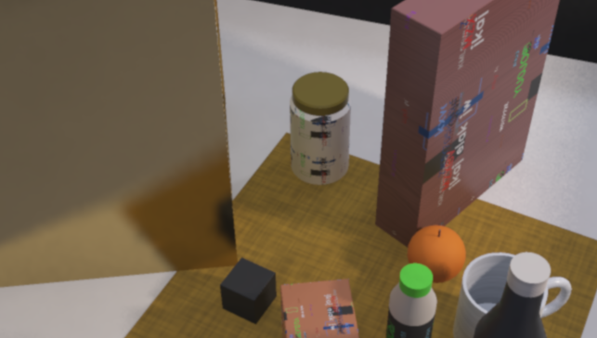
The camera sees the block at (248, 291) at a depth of 882 mm.
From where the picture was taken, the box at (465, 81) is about 842 mm away.
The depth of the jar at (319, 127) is 972 mm.
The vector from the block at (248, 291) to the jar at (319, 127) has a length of 206 mm.
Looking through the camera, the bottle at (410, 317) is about 809 mm away.
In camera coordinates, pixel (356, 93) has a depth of 1168 mm.
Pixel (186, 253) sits 934 mm from the camera.
